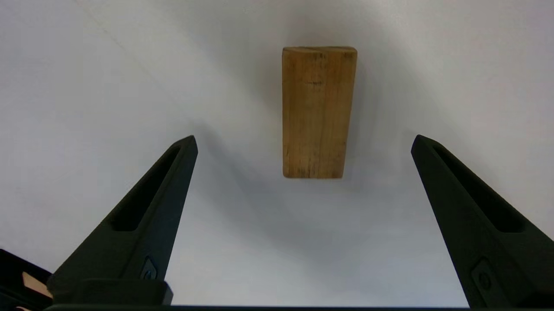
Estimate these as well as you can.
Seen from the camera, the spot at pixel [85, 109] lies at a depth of 6.6 inches.
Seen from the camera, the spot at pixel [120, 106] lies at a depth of 6.7 inches.
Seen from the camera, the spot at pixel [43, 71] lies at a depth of 6.1 inches.
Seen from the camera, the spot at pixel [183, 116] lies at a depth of 6.8 inches.
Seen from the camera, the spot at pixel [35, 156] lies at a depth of 7.0 inches.
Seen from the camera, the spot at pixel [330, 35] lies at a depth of 5.5 inches.
